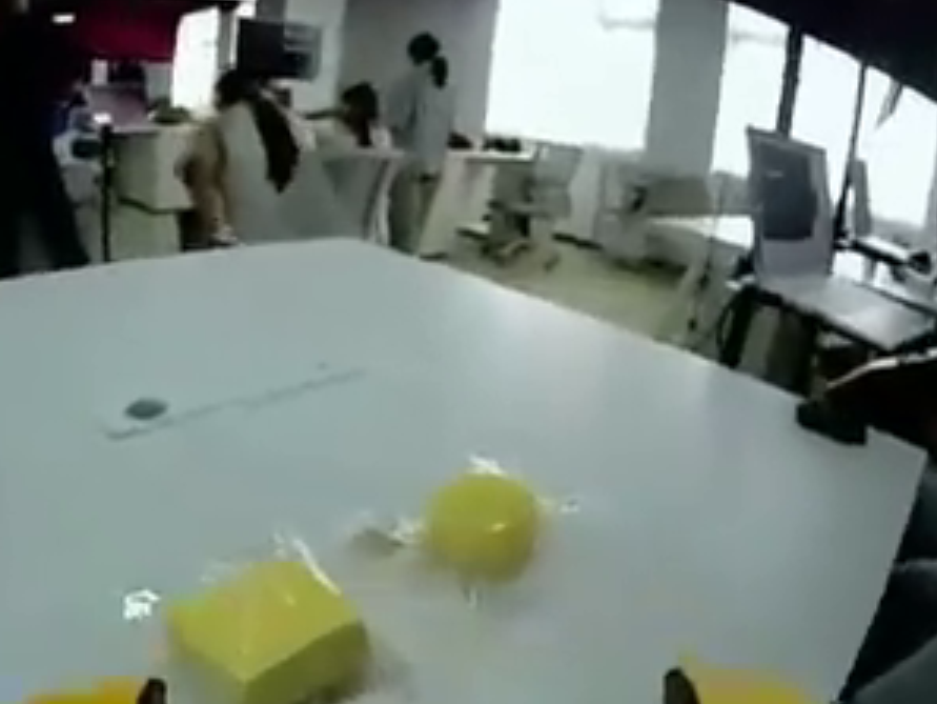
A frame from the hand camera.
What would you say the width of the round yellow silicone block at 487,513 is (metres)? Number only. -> 0.078
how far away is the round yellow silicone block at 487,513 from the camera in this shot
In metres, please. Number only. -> 0.450
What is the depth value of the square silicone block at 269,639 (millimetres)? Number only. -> 316
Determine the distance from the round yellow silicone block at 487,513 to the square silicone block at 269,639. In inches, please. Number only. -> 7.4
